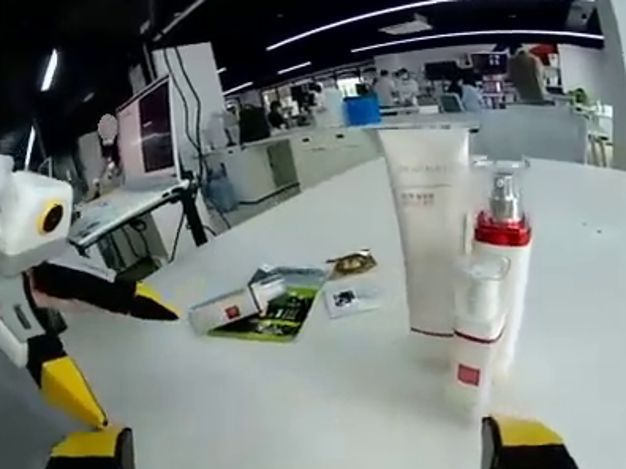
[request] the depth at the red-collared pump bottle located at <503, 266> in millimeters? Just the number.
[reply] 157
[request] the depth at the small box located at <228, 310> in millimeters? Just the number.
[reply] 363
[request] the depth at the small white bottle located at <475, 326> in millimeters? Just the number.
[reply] 162
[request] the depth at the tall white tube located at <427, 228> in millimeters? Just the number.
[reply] 215
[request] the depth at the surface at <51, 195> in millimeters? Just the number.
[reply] 179
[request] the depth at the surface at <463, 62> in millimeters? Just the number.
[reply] 4015
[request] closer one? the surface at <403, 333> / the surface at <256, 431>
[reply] surface at <256, 431>
